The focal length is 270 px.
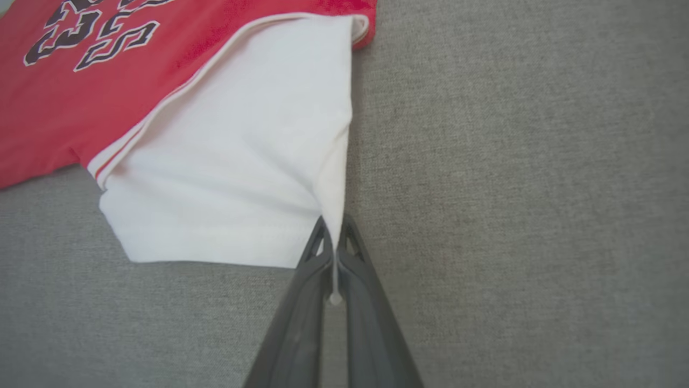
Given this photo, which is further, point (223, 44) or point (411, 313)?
point (223, 44)

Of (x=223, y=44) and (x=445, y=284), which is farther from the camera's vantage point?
(x=223, y=44)

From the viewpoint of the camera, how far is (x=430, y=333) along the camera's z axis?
9.9 cm

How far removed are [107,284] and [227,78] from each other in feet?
0.40

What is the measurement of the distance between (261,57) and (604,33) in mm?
157

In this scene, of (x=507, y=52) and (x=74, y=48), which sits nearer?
(x=507, y=52)

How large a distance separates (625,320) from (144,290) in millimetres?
198

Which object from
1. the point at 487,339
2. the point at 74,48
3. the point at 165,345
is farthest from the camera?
the point at 74,48

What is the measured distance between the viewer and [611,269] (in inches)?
3.50

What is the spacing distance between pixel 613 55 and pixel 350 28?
11.4 centimetres

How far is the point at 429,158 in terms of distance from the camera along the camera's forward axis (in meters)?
0.11

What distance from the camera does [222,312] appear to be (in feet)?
0.38

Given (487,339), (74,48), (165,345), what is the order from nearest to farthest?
(487,339) → (165,345) → (74,48)

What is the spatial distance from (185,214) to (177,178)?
0.73 inches

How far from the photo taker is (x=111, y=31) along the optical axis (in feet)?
0.59

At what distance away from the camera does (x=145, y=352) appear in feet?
0.41

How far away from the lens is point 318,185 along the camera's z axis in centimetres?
10.4

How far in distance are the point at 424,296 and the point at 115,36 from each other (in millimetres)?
249

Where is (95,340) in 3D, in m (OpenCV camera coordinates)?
(-0.129, 0.077, 0.131)

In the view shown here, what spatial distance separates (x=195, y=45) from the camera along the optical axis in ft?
0.49

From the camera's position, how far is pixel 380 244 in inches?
4.16

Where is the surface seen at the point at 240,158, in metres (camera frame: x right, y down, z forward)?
(-0.048, -0.016, 0.123)

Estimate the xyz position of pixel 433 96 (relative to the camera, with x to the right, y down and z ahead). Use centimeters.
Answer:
(4.0, -4.2, 11.6)
